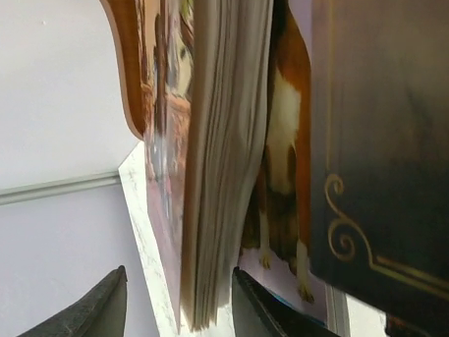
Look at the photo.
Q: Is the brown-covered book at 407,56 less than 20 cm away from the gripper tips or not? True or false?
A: true
